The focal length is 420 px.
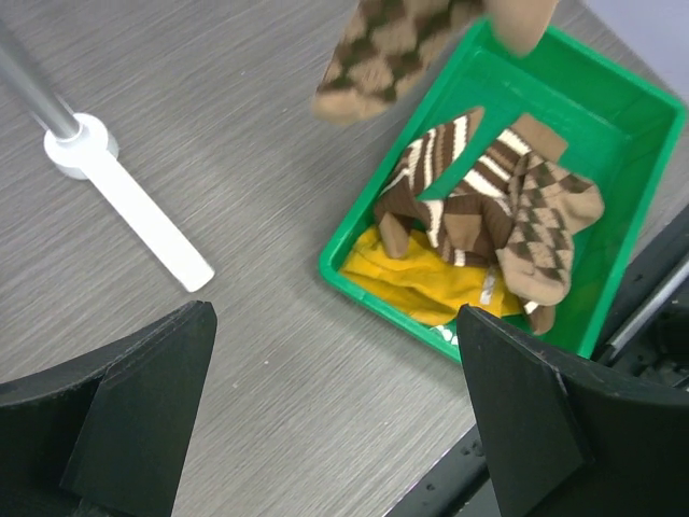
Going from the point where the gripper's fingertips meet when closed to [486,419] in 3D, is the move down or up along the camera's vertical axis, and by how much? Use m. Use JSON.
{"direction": "down", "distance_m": 0.027}

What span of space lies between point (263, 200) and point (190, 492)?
0.900 ft

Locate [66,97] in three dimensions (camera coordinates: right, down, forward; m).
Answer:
(-0.290, -0.169, 0.433)

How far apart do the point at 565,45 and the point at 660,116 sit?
0.131 metres

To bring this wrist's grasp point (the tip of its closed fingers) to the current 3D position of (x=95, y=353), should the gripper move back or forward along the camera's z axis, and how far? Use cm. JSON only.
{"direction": "back", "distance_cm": 5.5}

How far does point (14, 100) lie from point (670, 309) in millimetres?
714

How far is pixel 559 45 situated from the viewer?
45.6 cm

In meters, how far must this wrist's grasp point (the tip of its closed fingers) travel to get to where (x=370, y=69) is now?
0.180

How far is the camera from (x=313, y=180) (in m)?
0.443

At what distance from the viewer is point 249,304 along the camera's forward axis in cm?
40.4

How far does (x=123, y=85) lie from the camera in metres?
0.444

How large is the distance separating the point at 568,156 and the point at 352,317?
0.316 meters

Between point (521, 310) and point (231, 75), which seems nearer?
point (521, 310)

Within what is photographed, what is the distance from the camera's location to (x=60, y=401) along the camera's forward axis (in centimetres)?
6.7

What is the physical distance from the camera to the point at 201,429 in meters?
0.373

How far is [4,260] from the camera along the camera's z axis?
38.7cm

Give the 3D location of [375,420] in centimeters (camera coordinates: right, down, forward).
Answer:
(2.7, 14.8, 39.2)

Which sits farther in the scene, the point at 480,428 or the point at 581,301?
the point at 581,301

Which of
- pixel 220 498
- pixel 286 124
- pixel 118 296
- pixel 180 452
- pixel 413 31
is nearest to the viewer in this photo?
pixel 180 452

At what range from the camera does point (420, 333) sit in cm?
35.5

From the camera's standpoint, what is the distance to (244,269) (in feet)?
1.351

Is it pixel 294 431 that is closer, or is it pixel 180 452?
pixel 180 452

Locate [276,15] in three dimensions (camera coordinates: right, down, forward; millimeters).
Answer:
(-81, -285, 488)

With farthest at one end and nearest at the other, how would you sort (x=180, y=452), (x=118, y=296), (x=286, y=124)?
(x=286, y=124), (x=118, y=296), (x=180, y=452)

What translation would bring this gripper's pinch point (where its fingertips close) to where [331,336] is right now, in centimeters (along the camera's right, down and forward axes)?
(-1.1, 5.4, 25.7)

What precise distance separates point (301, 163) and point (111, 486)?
1.290 feet

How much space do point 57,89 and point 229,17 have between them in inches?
7.88
